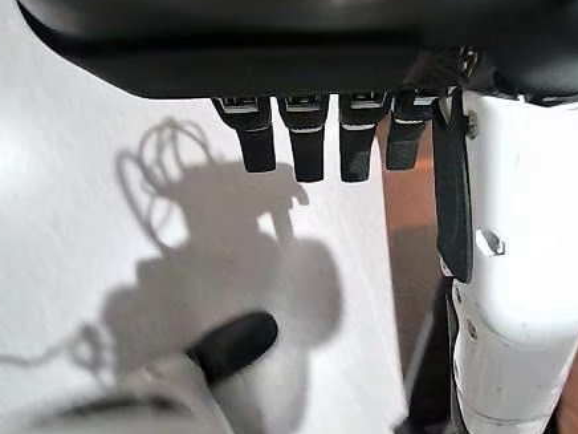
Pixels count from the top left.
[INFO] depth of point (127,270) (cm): 51.7
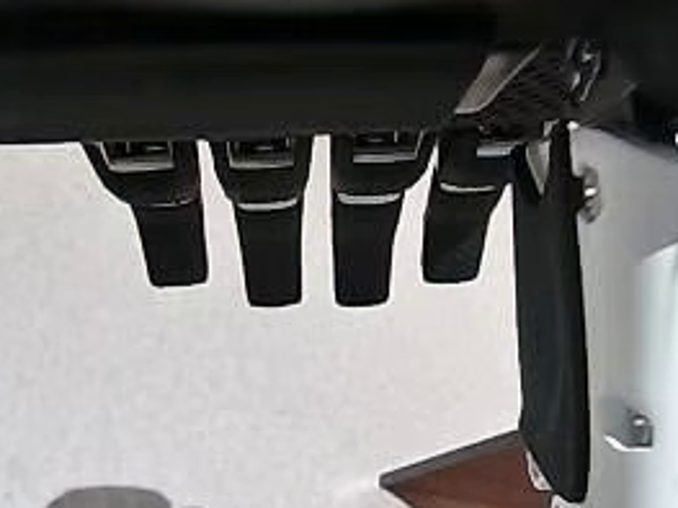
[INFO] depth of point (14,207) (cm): 57.1
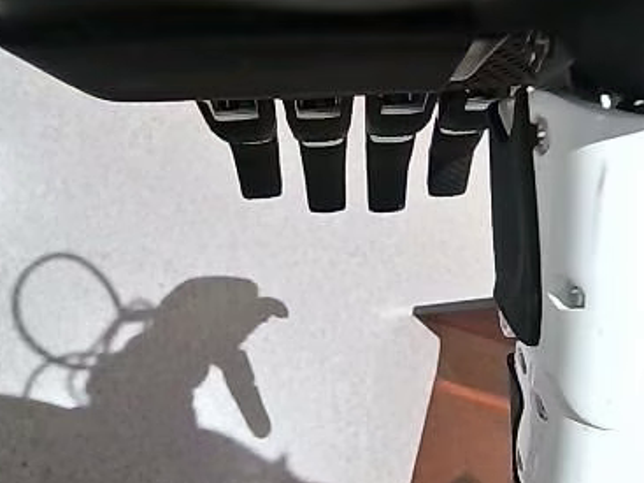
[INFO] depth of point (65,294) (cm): 48.0
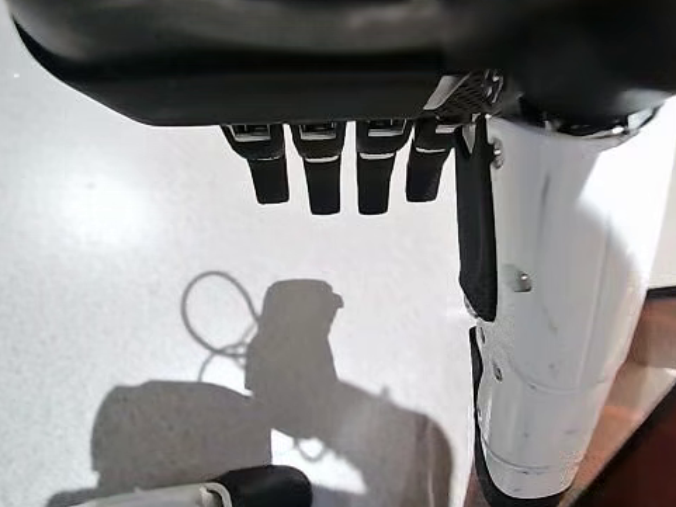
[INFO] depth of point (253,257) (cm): 52.6
